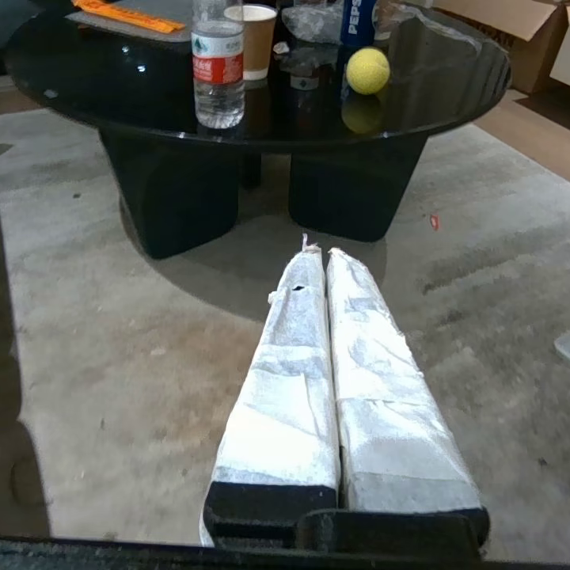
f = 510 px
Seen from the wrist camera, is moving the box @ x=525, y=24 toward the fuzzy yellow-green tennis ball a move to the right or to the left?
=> left
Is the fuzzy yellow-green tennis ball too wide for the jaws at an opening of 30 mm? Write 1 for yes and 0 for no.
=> 1
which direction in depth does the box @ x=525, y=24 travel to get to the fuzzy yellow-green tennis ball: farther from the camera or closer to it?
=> closer
